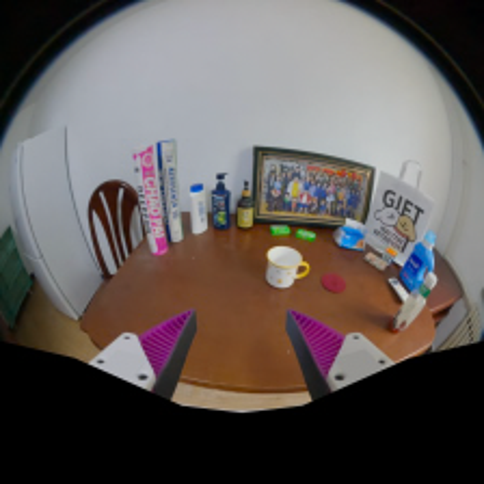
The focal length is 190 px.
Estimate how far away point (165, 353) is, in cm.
8.3
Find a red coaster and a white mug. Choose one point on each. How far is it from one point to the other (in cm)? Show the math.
Red coaster: pixel (333, 284), depth ≈ 54.3 cm
White mug: pixel (281, 275), depth ≈ 50.4 cm
Offset across the image ≈ 18.8 cm
Depth offset = 54.3 − 50.4 = 3.9 cm
Distance = √(offset across the image² + depth offset²) = √(18.8² + 3.9²) = 19.2 cm
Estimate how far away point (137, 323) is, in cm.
39.6
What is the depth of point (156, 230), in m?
0.587
